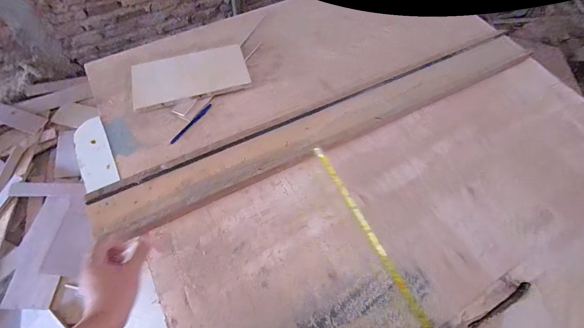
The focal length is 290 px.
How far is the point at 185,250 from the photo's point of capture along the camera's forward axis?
58.8 centimetres

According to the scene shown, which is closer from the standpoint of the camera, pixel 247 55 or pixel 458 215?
pixel 458 215

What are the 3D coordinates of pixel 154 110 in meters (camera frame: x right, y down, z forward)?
(-0.360, -0.140, 0.751)

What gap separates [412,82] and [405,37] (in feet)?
0.980

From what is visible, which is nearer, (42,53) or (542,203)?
(542,203)

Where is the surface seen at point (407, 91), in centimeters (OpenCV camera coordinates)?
(32.1, -20.0, 79.6)

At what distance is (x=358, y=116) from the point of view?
2.468ft

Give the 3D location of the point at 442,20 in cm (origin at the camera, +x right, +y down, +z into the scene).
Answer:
(50.5, -48.2, 96.3)

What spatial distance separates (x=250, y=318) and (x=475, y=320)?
0.428 m

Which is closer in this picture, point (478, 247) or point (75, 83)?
point (478, 247)

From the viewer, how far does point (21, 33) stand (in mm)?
1449

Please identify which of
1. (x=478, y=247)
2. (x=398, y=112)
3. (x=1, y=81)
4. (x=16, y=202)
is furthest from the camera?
(x=1, y=81)

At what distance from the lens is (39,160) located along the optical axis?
1.438 m

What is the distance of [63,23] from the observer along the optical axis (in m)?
1.519

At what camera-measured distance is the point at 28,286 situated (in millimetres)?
1195

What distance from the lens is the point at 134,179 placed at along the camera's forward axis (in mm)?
623

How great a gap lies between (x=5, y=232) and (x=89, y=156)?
1058 millimetres

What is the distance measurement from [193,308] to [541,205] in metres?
0.794

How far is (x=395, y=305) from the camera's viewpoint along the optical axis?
21.67 inches

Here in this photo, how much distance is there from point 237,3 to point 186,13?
348 mm

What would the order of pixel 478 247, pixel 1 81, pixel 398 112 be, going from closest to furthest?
pixel 478 247 → pixel 398 112 → pixel 1 81

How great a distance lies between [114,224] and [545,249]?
90.2 cm

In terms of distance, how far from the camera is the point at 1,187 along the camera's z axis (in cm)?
133.1
